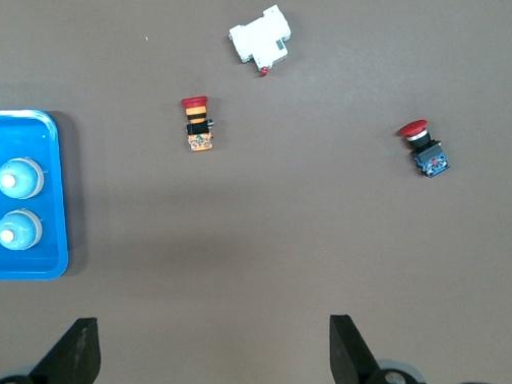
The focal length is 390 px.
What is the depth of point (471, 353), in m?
0.61
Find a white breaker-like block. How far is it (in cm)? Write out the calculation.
Position in the image: (259, 41)
Edges: (240, 55), (288, 28)
Size in the image = sqrt((288 - 240)^2 + (55 - 28)^2) = 55 px
Physical size ≈ 7.5 cm
Distance = focal length * physical size / size in the image = 390 * 7.5 / 55 = 53.2 cm
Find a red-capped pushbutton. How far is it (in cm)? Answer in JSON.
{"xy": [417, 127], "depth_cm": 54.5}
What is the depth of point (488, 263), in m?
0.59
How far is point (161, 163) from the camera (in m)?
0.60
